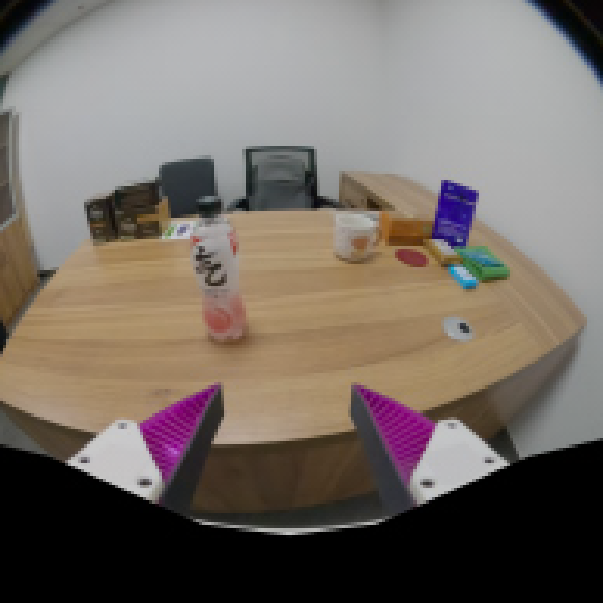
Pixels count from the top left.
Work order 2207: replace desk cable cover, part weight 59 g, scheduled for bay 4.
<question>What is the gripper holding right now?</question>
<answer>Nothing, it's empty</answer>
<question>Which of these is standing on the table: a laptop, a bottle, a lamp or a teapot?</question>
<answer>Bottle</answer>
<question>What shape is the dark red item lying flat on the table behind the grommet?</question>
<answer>It is a flat, round disc shape.</answer>
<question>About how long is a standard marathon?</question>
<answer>About 42.2 kilometres</answer>
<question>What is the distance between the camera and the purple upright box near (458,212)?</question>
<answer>67.4 centimeters</answer>
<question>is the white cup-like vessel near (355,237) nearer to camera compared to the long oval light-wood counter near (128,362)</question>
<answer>nope</answer>
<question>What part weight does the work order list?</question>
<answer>59 g</answer>
